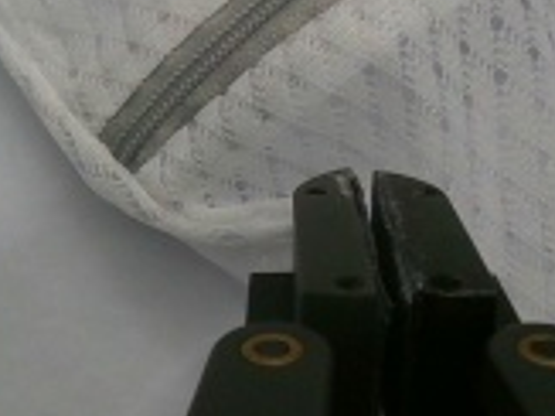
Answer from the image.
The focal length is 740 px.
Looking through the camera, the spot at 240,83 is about 5 inches away.
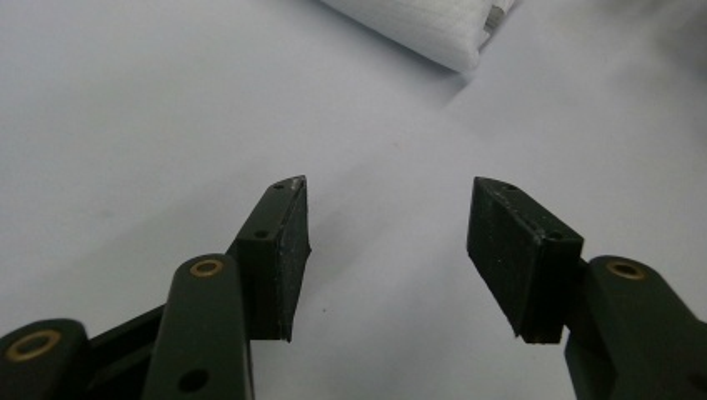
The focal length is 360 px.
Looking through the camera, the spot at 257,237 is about 3 inches away.
